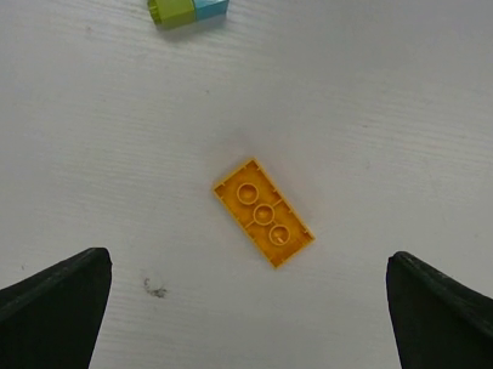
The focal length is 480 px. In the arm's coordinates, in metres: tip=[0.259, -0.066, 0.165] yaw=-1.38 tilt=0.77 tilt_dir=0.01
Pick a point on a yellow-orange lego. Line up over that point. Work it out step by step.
Yellow-orange lego: pixel (264, 213)
Spot straight below the gripper: (213, 203)
Gap right in the picture ≈ 0.029 m
Gap up in the picture ≈ -0.005 m
Picture right, in the arm's axes = (cos(yaw), sin(yaw)) = (cos(-1.38), sin(-1.38)) = (0.190, -0.982)
Picture up, in the arm's axes = (-sin(yaw), cos(yaw)) = (0.982, 0.190)
Move = gap right × picture right + gap up × picture up = 0.029 × (0.190, -0.982) + (-0.005) × (0.982, 0.190) = (0.001, -0.029) m
New position = tip + move = (0.259, -0.066) + (0.001, -0.029) = (0.260, -0.095) m
Distance to move = √(0.001² + (-0.029)²) = 0.029 m
Lined up to begin with (within 0.02 m)? 0.029 ≥ 0.02, so no
